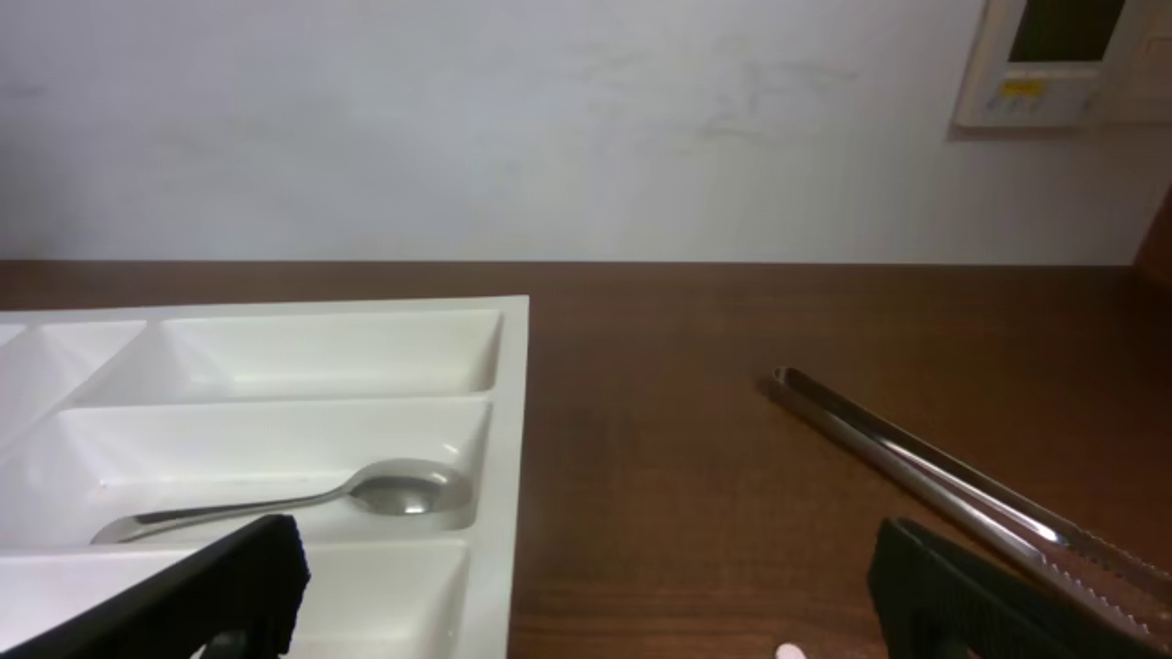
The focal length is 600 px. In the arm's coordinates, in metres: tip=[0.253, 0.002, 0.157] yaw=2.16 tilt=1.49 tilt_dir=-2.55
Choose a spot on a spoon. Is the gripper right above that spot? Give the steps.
Spoon: pixel (396, 487)
Spot straight below the gripper: below the image
Offset right in the image ≈ -0.103 m
Offset up in the image ≈ 0.177 m
Image right, in the arm's axes = (cos(yaw), sin(yaw)) = (cos(2.16), sin(2.16)) = (-0.556, 0.831)
Image up, in the arm's axes = (-sin(yaw), cos(yaw)) = (-0.831, -0.556)
Move = offset right * image right + offset up * image up = -0.103 * (-0.556, 0.831) + 0.177 * (-0.831, -0.556) = (-0.090, -0.184) m
New position = tip + move = (0.253, 0.002) + (-0.090, -0.184) = (0.163, -0.182) m
Length of the move = sqrt((-0.090)^2 + (-0.184)^2) = 0.205 m
Lined up (within 0.02 m)? 0.205 >= 0.02, so no
